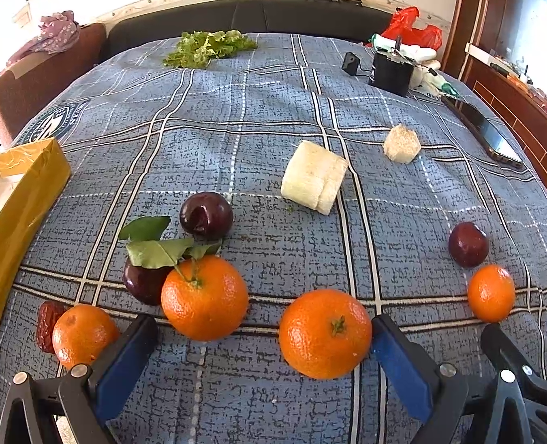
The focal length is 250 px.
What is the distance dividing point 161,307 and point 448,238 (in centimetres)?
18.1

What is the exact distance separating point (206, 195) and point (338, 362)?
0.325 feet

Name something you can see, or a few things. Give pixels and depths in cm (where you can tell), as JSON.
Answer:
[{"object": "green stem nub", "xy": [339, 325], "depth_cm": 8.0}, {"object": "blue plaid tablecloth", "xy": [265, 141], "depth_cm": 18.7}, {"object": "yellow cardboard box", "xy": [1, 230]}, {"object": "wrinkly red date", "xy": [47, 324]}, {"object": "smaller orange", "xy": [82, 335], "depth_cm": 7.2}]

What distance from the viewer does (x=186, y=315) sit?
0.274ft

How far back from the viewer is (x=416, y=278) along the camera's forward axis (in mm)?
122

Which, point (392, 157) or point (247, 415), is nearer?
point (247, 415)

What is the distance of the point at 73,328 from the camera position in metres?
0.072

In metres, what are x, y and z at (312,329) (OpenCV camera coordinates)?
(0.014, 0.037, 0.080)

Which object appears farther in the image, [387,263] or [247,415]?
[387,263]

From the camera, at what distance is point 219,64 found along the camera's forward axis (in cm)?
30.9

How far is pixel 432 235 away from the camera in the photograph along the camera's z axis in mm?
140

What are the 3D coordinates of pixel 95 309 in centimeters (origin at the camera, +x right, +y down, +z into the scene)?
(-7.9, 3.7, 8.5)

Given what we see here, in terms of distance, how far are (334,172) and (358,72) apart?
293 mm

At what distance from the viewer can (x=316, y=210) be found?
0.148m

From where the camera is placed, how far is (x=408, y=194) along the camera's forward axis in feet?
0.530

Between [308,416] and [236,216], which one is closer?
[308,416]

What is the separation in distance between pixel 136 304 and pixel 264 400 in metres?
0.078

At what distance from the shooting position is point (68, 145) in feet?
0.661
